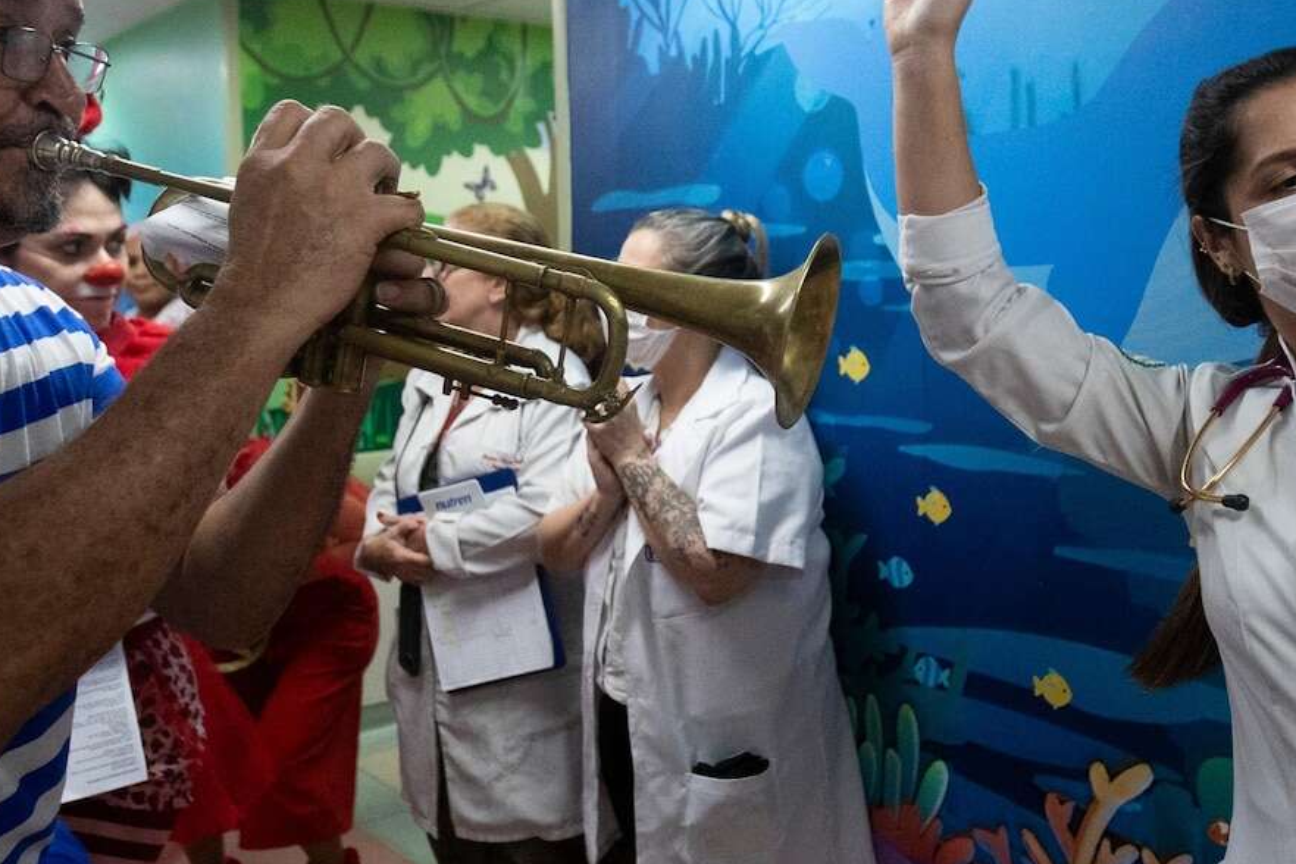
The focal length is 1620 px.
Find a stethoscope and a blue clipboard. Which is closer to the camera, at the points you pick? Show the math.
Stethoscope: pixel (1273, 413), depth ≈ 135.1 cm
Blue clipboard: pixel (538, 572), depth ≈ 265.5 cm
Depths: 135.1 < 265.5
Closer: stethoscope
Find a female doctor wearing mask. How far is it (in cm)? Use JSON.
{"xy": [711, 725], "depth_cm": 221.6}
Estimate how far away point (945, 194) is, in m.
1.384
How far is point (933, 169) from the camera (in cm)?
138.0
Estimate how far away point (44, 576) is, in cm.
100.2
